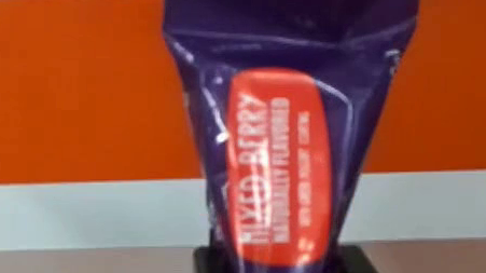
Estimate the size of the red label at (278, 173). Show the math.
Physical size: about 3.7 cm
Edge pixels: (277, 69), (280, 265)
Size in the image = sqrt((280 - 277)^2 + (265 - 69)^2) = 196 px
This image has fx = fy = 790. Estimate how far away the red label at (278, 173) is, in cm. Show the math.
Depth = focal length * physical size / size in the image = 790 * 3.7 / 196 = 14.9 cm
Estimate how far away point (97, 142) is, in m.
0.56
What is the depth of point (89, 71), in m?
0.60
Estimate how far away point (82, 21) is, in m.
0.64
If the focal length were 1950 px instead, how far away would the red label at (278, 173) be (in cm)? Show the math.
Depth = focal length * physical size / size in the image = 1950 * 3.7 / 196 = 36.8 cm
